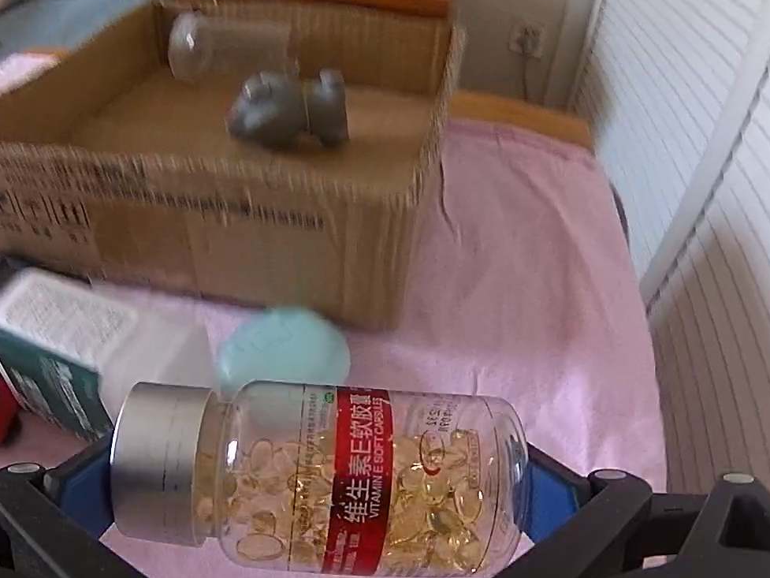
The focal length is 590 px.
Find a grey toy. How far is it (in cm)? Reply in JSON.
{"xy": [275, 107], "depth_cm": 32.2}
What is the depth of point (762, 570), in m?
0.052
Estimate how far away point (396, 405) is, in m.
0.109
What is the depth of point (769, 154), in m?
0.404
